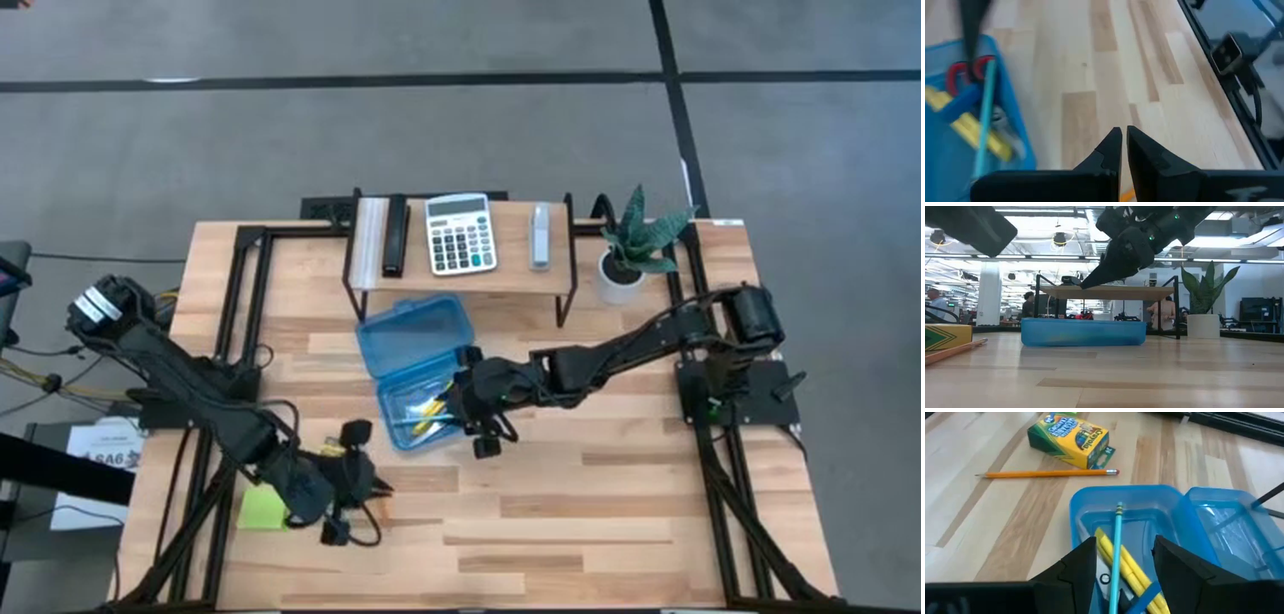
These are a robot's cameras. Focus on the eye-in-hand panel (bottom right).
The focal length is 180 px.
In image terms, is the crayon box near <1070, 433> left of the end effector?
yes

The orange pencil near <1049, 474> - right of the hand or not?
no

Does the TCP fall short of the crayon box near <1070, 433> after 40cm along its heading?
no

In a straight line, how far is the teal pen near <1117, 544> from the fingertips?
approx. 8.8cm

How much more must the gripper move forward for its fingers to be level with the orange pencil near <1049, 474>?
approx. 16.1cm

